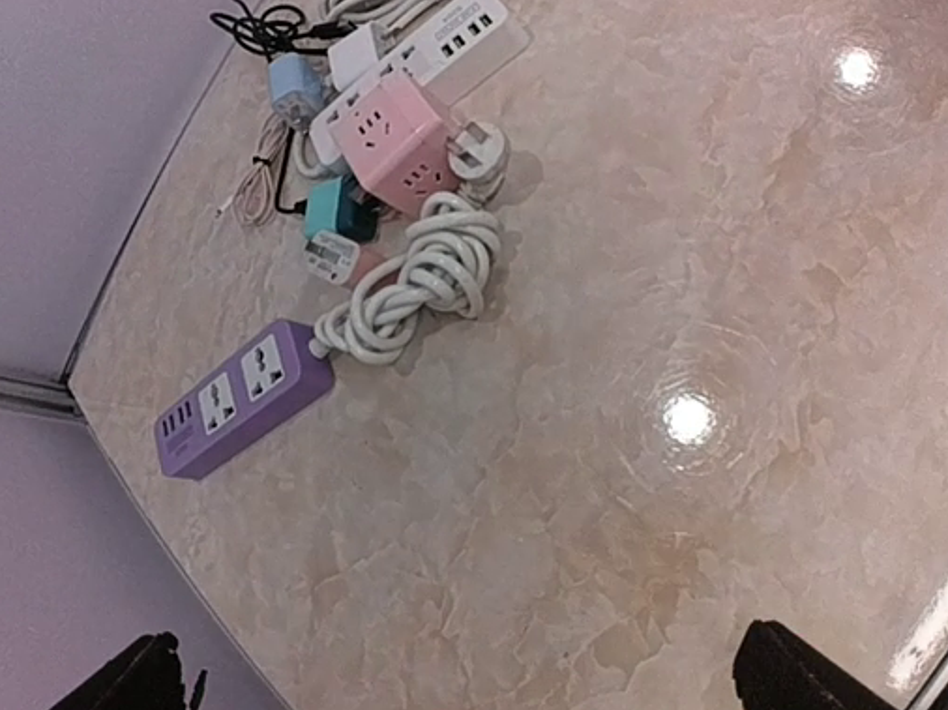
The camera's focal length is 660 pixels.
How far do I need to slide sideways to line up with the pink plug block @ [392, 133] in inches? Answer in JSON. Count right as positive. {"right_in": -1.3}
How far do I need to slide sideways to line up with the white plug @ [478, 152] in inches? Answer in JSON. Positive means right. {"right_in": 0.6}
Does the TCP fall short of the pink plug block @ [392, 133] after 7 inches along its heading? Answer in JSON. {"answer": true}
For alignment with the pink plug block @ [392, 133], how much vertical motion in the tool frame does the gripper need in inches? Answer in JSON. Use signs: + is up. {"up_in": 1.4}
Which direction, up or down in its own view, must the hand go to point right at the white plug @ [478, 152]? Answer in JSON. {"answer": "up"}
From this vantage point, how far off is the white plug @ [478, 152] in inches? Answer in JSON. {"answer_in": 13.7}
